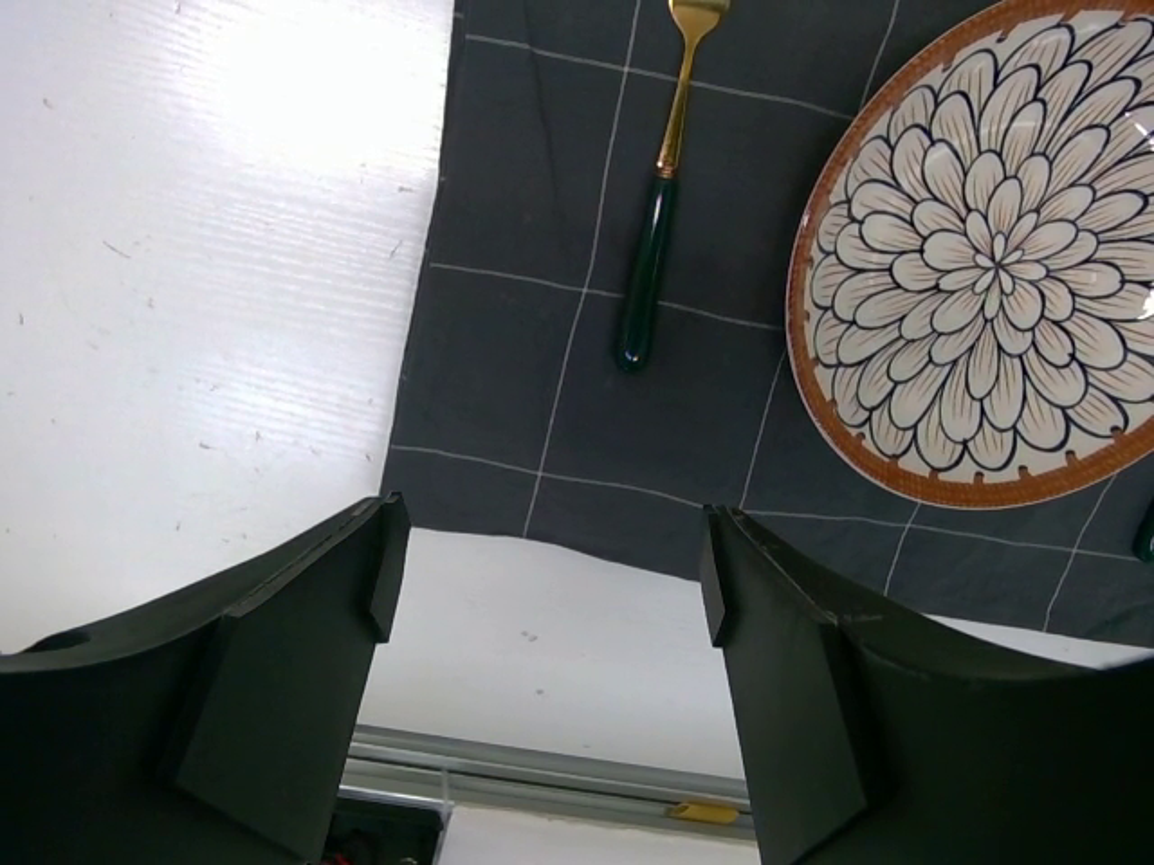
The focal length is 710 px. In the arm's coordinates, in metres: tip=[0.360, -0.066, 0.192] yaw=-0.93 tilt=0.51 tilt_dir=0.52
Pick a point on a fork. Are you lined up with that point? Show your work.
Fork: at (653, 213)
Where the gripper would land: (538, 331)
Gap right in the image ≈ 0.048 m
Gap up in the image ≈ 0.050 m
Image right, in the arm's axes = (cos(yaw), sin(yaw)) = (cos(-0.93), sin(-0.93)) = (0.598, -0.802)
Image up, in the arm's axes = (-sin(yaw), cos(yaw)) = (0.802, 0.598)
Move = gap right × image right + gap up × image up = 0.048 × (0.598, -0.802) + 0.050 × (0.802, 0.598) = (0.069, -0.009) m
Goal = tip + move = (0.360, -0.066) + (0.069, -0.009) = (0.429, -0.075) m
Distance to move = √(0.069² + (-0.009)²) = 0.070 m
Lined up (within 0.02 m)? 0.070 ≥ 0.02, so no
